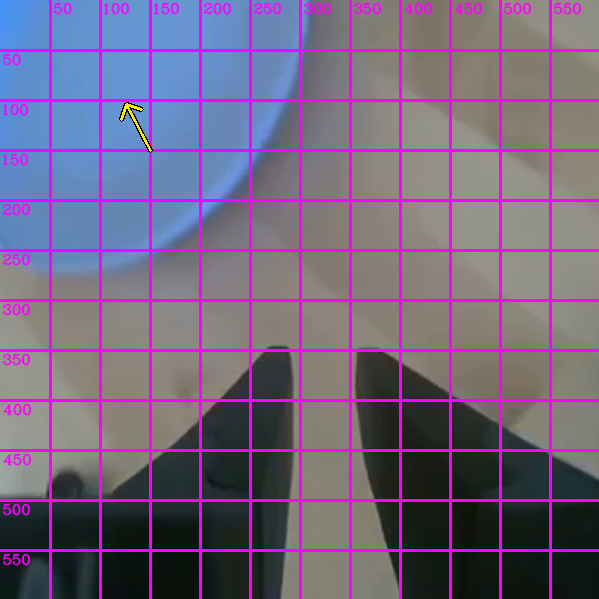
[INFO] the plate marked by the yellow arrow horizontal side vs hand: left
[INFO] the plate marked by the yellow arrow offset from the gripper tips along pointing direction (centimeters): 25.8
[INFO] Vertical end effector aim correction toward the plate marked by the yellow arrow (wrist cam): up
